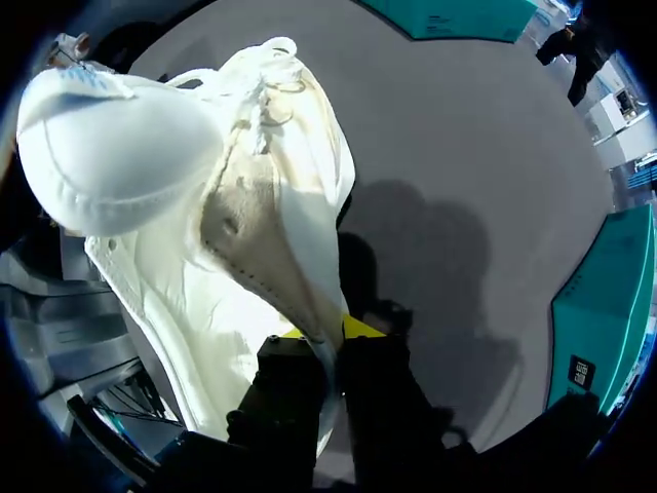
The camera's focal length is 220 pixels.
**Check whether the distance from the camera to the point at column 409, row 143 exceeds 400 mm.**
No.

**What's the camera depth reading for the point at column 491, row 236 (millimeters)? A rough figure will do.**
181 mm.

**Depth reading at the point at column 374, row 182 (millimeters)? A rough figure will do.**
198 mm.

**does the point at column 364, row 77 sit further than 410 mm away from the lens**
No.

